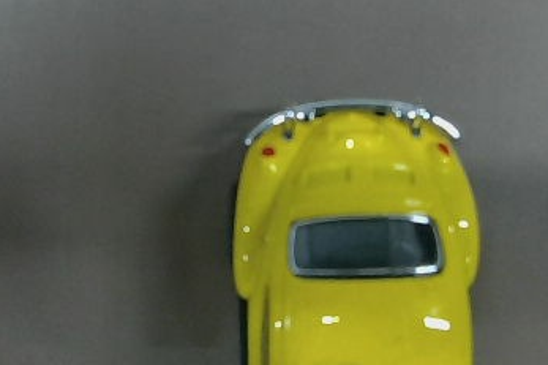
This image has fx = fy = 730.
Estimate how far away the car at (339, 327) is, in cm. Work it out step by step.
Real size ≈ 4.1 cm
Edges: (243, 327), (471, 327)
Size in pixels = 471 - 243 = 228 px
Distance from the camera = focal length · real size / size in pixels = 730 · 4.1 / 228 = 13.1 cm
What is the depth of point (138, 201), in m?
0.154
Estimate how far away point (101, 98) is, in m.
0.150
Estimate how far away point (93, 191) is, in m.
0.154
